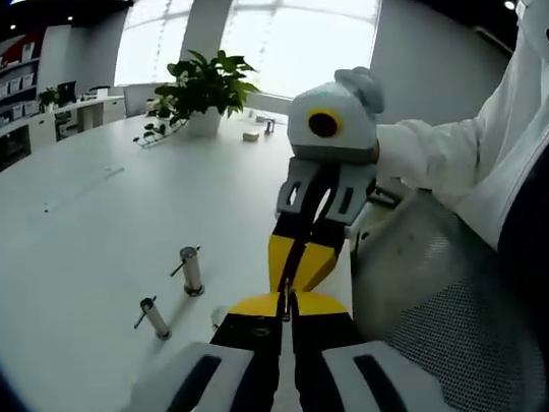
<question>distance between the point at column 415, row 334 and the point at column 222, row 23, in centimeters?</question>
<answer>approx 304.9 centimeters</answer>
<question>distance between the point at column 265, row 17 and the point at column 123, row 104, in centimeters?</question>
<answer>approx 229.6 centimeters</answer>
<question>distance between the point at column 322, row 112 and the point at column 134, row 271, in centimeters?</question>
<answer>approx 28.6 centimeters</answer>
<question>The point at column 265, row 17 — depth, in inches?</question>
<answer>70.7 inches from the camera.</answer>
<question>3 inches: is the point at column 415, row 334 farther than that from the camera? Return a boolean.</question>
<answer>True</answer>
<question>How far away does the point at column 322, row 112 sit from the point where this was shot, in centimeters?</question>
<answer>Looks like 14.8 centimeters.</answer>
